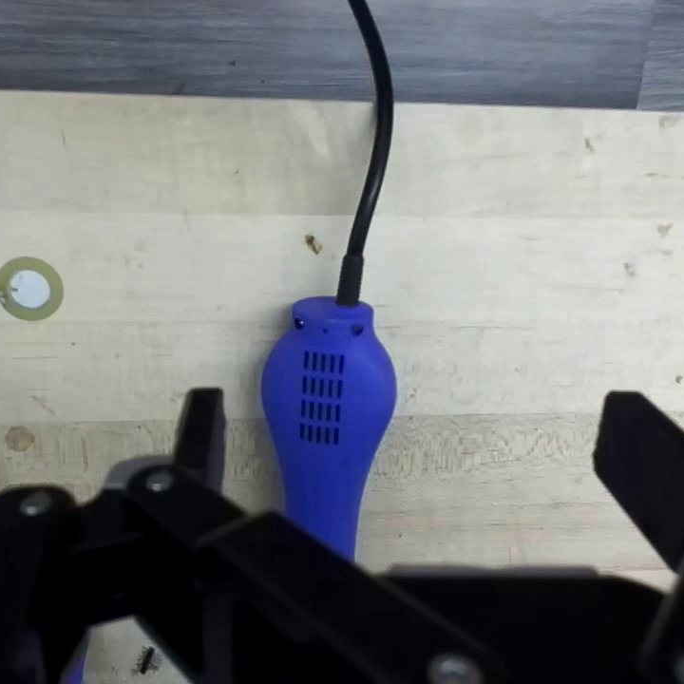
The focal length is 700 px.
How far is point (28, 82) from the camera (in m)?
1.17
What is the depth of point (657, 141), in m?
0.29
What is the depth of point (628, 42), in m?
1.24
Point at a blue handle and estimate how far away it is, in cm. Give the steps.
Position in the image: (327, 376)
Edge pixels: (263, 405), (382, 437)
Span in pixels = sqrt((382 - 263)^2 + (437 - 405)^2) = 123 px
Physical span: about 5.0 cm
Distance from the camera = focal length * physical span / span in pixels = 700 * 5.0 / 123 = 28.5 cm
